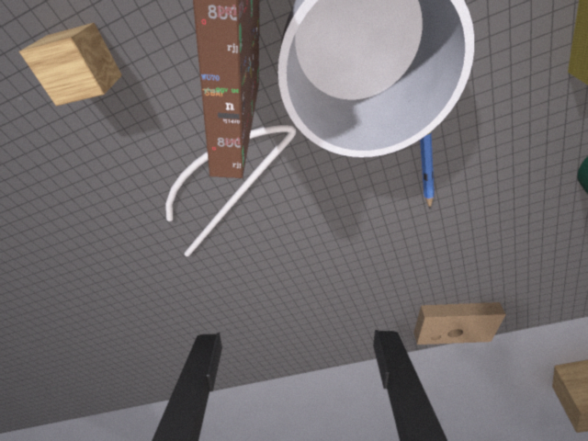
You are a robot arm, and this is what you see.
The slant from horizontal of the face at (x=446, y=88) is 89 degrees.
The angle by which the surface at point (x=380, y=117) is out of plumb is 5 degrees.
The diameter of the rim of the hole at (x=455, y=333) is 1.9cm.
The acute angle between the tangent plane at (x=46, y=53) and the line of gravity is 90 degrees.
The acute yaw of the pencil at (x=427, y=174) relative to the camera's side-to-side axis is 74 degrees.
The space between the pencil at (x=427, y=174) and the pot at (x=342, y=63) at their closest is 3.5cm.
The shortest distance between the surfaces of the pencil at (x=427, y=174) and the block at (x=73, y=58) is 22.7cm.
